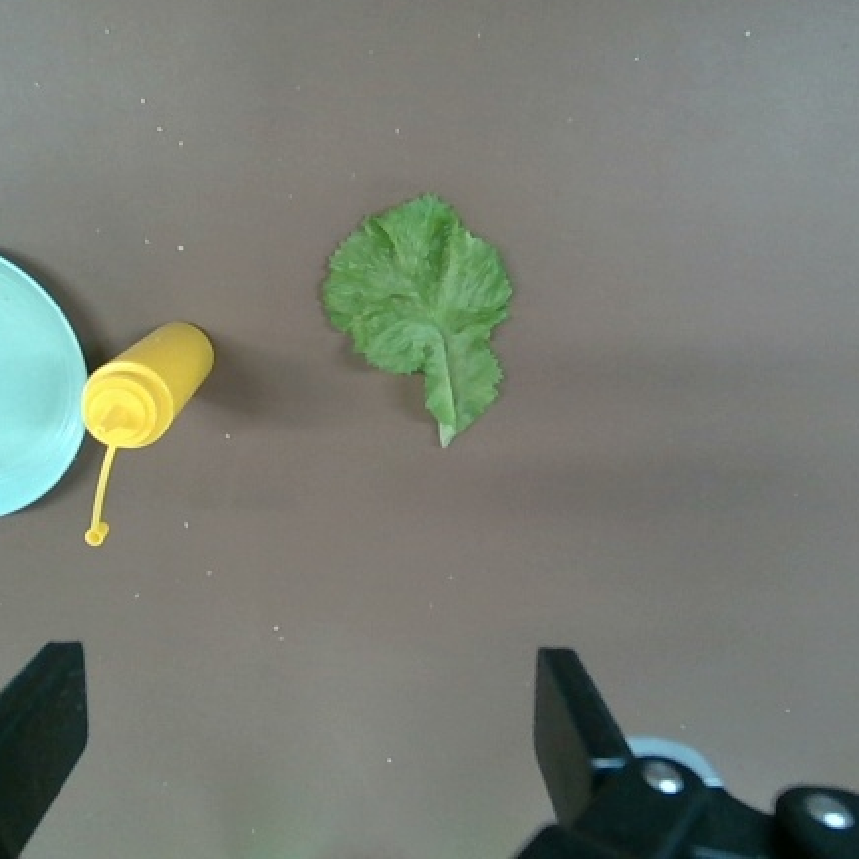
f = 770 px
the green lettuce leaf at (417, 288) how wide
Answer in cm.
It measures about 14.3 cm.
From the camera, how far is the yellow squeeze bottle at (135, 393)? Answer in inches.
Looks like 15.2 in.
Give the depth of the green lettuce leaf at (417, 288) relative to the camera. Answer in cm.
51.9 cm or so.
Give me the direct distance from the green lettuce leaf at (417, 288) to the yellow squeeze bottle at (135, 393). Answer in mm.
About 212 mm.
